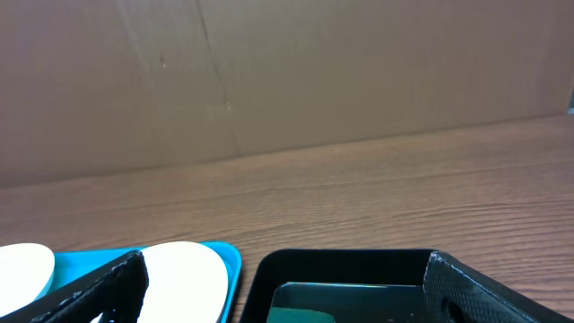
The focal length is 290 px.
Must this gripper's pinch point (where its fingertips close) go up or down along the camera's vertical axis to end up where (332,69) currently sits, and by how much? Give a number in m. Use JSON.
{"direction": "up", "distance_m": 0.209}

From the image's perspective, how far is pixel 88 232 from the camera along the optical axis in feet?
1.593

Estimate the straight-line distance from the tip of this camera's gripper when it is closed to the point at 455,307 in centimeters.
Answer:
5.0

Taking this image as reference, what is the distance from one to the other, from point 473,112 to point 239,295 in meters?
0.559

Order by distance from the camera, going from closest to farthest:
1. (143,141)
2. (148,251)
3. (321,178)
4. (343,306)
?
(343,306) → (148,251) → (321,178) → (143,141)

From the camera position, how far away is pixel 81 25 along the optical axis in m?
0.546

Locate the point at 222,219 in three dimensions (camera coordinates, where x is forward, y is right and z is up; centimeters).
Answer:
(45.2, -9.6, -9.2)

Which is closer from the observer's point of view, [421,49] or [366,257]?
[366,257]

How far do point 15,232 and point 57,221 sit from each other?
0.239 feet

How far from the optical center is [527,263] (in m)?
0.286

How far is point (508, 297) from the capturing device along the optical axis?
0.063m

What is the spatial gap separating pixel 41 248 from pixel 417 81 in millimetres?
675

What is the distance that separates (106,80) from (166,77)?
129 mm

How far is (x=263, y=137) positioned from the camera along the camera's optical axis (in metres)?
0.634

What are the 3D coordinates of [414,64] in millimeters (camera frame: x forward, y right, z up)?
(544, 245, 181)

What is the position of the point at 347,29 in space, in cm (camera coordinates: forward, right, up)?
(52.3, 11.4, 23.7)

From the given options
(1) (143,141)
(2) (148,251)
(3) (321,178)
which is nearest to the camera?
(2) (148,251)

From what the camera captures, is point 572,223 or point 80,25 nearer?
point 572,223

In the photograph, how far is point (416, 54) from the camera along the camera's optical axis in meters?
0.535

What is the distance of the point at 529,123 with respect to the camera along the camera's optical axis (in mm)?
547

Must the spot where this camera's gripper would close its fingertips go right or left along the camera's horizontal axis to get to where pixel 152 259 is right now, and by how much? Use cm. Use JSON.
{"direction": "left", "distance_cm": 16.8}

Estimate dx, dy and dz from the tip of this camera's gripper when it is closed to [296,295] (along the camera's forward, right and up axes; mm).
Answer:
(204, 13, -105)

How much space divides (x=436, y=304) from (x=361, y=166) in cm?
44.5

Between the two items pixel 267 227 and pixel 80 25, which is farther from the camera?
pixel 80 25

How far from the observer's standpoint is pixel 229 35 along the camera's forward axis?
1.770ft

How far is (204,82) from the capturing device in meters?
0.583

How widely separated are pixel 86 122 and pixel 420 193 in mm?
690
